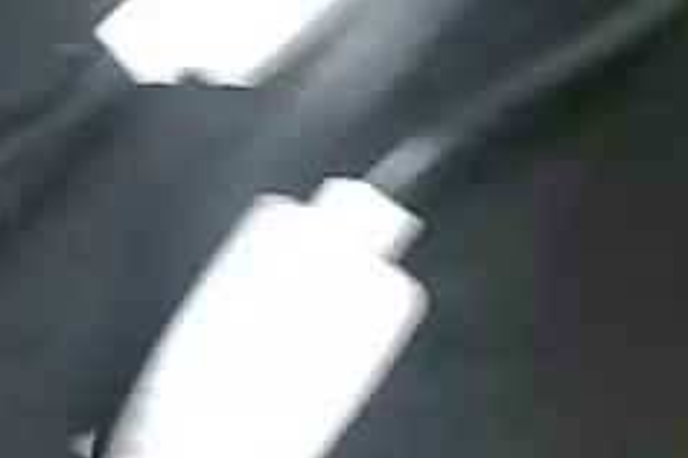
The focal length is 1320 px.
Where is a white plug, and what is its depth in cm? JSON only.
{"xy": [266, 369], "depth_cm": 18.2}
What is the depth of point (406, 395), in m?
0.201
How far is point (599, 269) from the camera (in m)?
0.198
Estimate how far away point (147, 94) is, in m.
0.204
